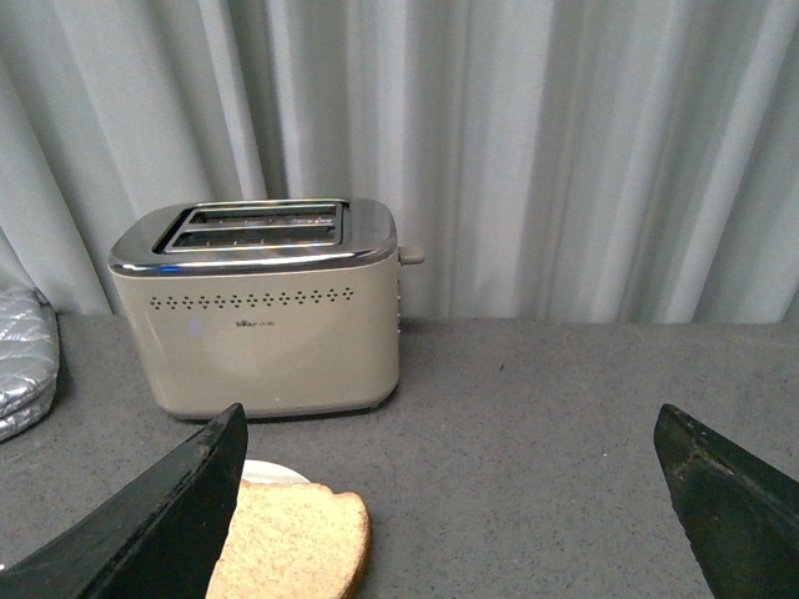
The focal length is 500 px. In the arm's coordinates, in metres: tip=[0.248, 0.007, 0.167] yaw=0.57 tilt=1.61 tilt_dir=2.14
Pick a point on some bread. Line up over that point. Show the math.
Bread: at (297, 537)
Spot straight below the gripper: below the picture
Offset right in the picture ≈ -0.091 m
Offset up in the picture ≈ 0.162 m
Picture right, in the arm's axes = (cos(yaw), sin(yaw)) = (cos(0.57), sin(0.57)) = (0.842, 0.540)
Picture up, in the arm's axes = (-sin(yaw), cos(yaw)) = (-0.540, 0.842)
Move = offset right * picture right + offset up * picture up = -0.091 * (0.842, 0.540) + 0.162 * (-0.540, 0.842) = (-0.164, 0.087) m
New position = tip + move = (0.248, 0.007) + (-0.164, 0.087) = (0.084, 0.094) m
Length of the move = sqrt((-0.164)^2 + 0.087^2) = 0.186 m
Lined up before the move (within 0.02 m)? 0.186 >= 0.02, so no
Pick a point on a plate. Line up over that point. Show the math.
Plate: at (265, 473)
Spot straight below the gripper: below the picture
Offset right in the picture ≈ -0.133 m
Offset up in the picture ≈ 0.230 m
Picture right, in the arm's axes = (cos(yaw), sin(yaw)) = (cos(0.57), sin(0.57)) = (0.842, 0.540)
Picture up, in the arm's axes = (-sin(yaw), cos(yaw)) = (-0.540, 0.842)
Move = offset right * picture right + offset up * picture up = -0.133 * (0.842, 0.540) + 0.230 * (-0.540, 0.842) = (-0.236, 0.122) m
New position = tip + move = (0.248, 0.007) + (-0.236, 0.122) = (0.012, 0.129) m
Length of the move = sqrt((-0.236)^2 + 0.122^2) = 0.266 m
Lined up before the move (within 0.02 m)? 0.266 >= 0.02, so no
